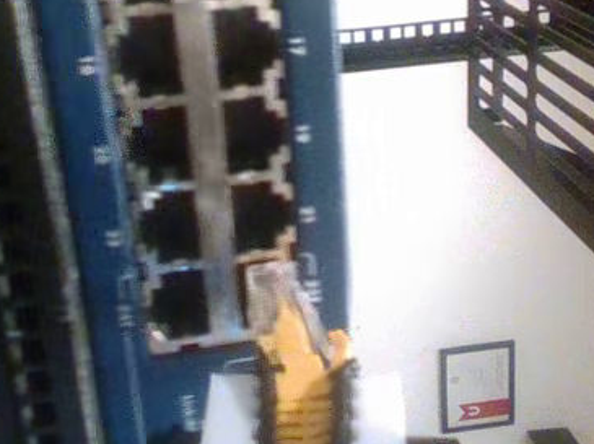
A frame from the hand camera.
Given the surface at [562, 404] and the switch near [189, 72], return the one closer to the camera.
switch near [189, 72]
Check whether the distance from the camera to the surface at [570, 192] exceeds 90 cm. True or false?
false
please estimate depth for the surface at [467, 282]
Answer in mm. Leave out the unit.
3776
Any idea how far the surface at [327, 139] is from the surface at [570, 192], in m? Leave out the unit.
0.32
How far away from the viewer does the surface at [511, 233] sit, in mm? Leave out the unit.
3721
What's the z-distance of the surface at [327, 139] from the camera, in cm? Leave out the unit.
16
